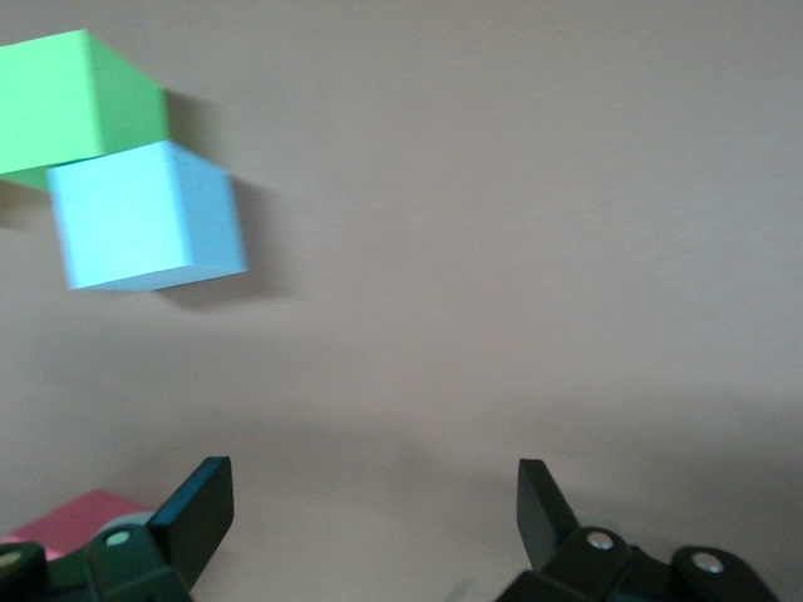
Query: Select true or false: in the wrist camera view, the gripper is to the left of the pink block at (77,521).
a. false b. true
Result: a. false
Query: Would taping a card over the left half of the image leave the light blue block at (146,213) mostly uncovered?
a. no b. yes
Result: a. no
